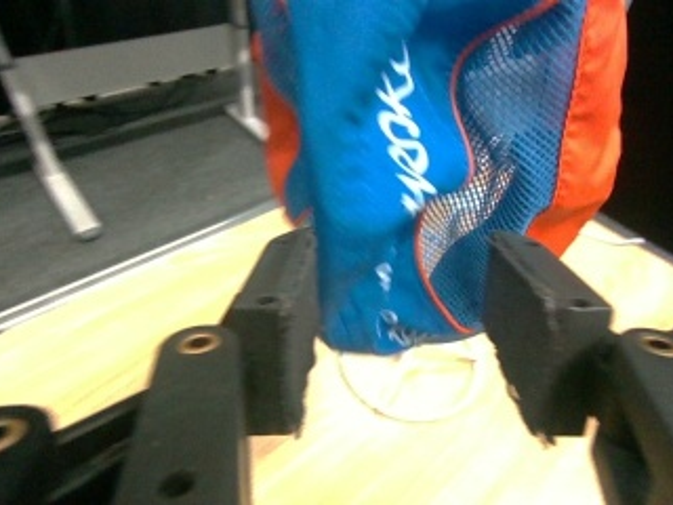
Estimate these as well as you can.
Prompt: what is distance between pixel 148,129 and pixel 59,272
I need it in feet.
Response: It's about 2.6 ft.

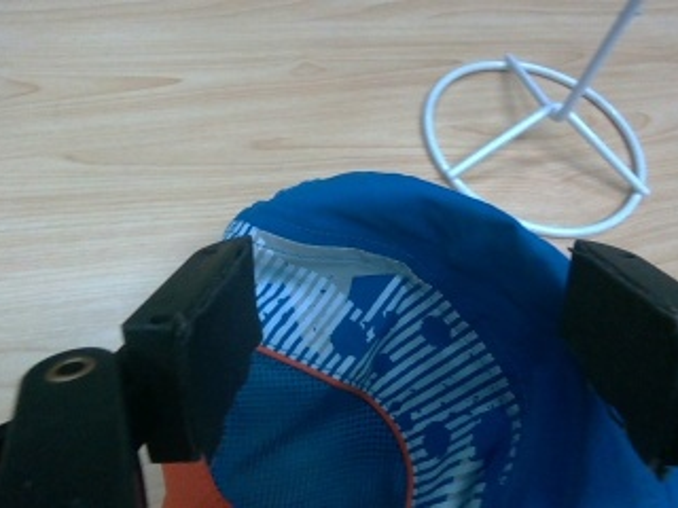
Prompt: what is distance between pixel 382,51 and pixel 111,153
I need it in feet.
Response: It's about 0.6 ft.

